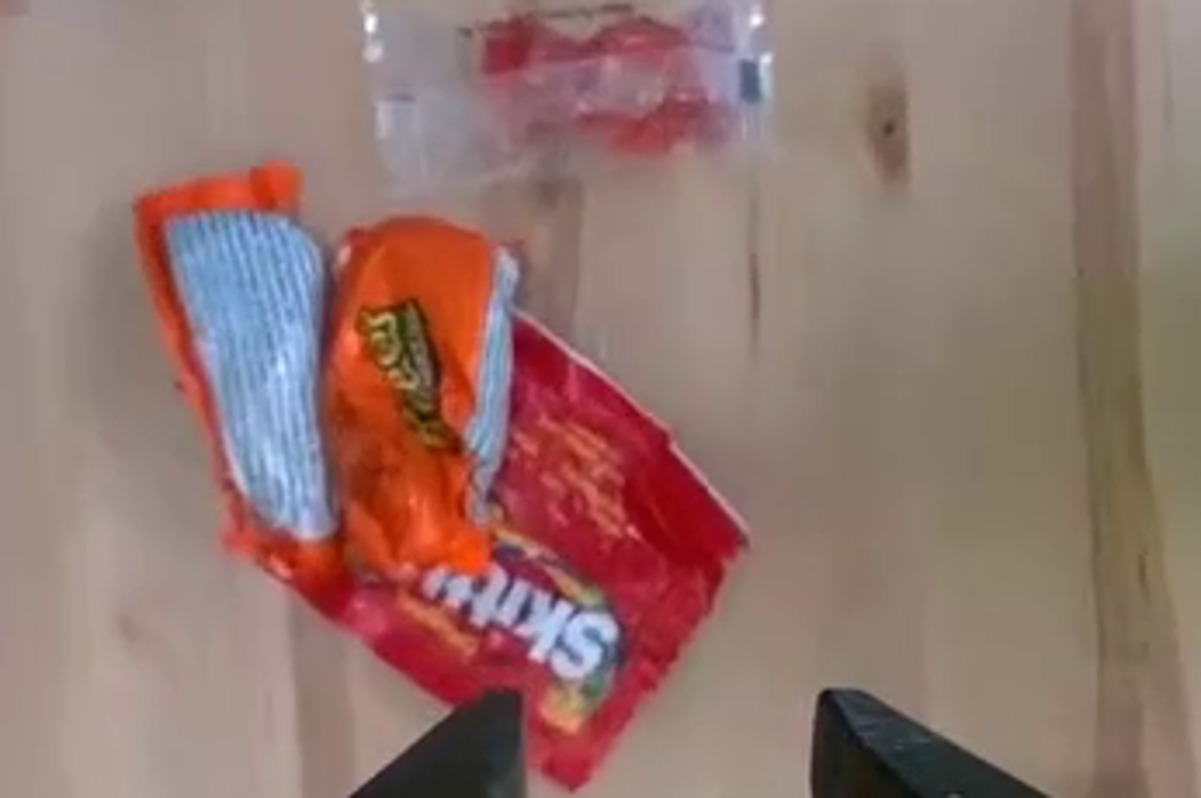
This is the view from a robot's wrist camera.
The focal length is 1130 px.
Q: Judging by the image, how wide do you think the orange packet at column 425, row 275 is?
A: About 3.4cm.
Q: The orange packet at column 425, row 275 is how far from the glossy red packet at column 564, row 626?
A: Just about 7.3cm.
Q: Let me know the length of the orange packet at column 425, row 275.
A: Best guess, 6.7cm.
